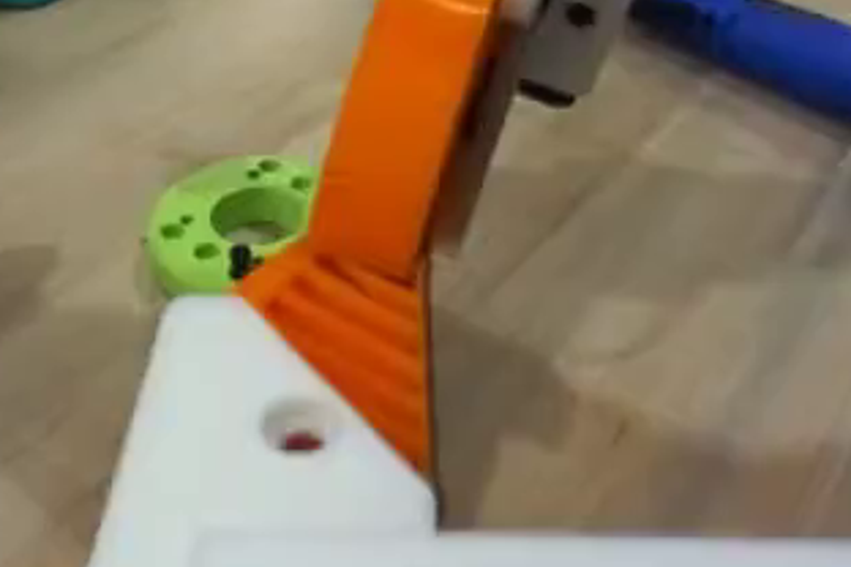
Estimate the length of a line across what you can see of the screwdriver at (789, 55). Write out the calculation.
Real size ≈ 4.5 cm
Endpoints: (776, 91), (807, 12)
Size in pixels = √((807 − 776)² + (91 − 12)²) = 85 px
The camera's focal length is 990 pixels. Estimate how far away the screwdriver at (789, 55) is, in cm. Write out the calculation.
Depth = focal length × real size ÷ size in pixels = 990 × 4.5 ÷ 85 = 52.4 cm
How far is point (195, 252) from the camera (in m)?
0.394
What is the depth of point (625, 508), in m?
0.337
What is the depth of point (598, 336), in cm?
40.0
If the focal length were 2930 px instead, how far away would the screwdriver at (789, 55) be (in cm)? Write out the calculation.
Depth = focal length × real size ÷ size in pixels = 2930 × 4.5 ÷ 85 = 155.1 cm
